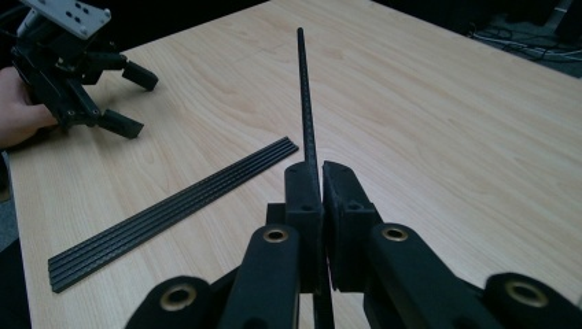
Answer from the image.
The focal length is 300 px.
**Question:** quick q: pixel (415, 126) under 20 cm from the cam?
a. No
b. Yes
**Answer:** a

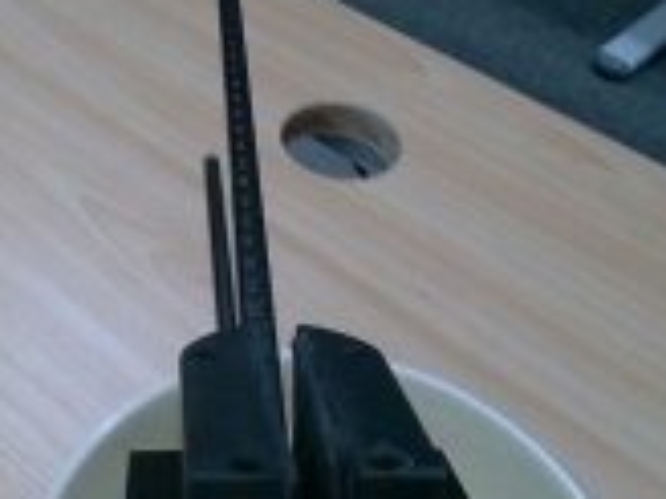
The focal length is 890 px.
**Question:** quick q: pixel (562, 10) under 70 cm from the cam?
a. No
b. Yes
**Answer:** a

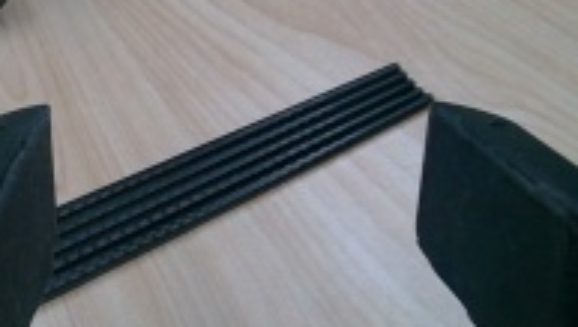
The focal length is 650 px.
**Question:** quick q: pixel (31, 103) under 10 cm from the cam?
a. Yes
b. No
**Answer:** b

